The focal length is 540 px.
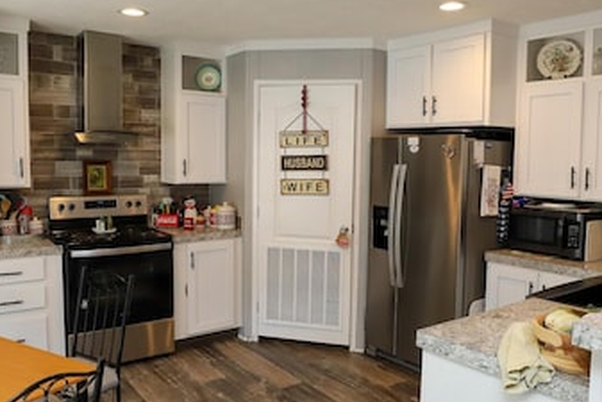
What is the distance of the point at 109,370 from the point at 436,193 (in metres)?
2.17

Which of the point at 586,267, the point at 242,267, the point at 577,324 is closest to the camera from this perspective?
the point at 577,324

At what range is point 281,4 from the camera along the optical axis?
9.95 feet

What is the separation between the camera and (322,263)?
4.02 m

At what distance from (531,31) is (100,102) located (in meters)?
2.95

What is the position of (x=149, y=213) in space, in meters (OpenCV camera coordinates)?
(-1.23, 0.10, 4.34)

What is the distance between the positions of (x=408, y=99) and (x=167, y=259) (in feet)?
6.75

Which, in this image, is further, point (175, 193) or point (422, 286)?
point (175, 193)

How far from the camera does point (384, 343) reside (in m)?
3.79

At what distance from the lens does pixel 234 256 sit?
4.21 m

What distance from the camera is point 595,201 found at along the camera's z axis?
3.26 meters

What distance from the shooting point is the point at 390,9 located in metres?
3.12

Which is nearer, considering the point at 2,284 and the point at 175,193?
the point at 2,284

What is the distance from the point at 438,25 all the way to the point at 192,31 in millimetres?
1669

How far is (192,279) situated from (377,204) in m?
1.48

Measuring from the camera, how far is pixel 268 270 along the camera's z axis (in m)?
4.16

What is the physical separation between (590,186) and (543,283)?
25.9 inches

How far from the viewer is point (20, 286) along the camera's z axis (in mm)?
3320

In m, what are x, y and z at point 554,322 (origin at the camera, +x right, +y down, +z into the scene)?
(0.73, 0.35, 1.54)

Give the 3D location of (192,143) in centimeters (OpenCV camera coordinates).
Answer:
(-86, -45, 420)

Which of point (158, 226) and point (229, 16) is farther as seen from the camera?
point (158, 226)

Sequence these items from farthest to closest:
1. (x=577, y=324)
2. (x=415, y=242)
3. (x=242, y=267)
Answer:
1. (x=242, y=267)
2. (x=415, y=242)
3. (x=577, y=324)

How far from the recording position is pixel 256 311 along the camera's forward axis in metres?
4.19
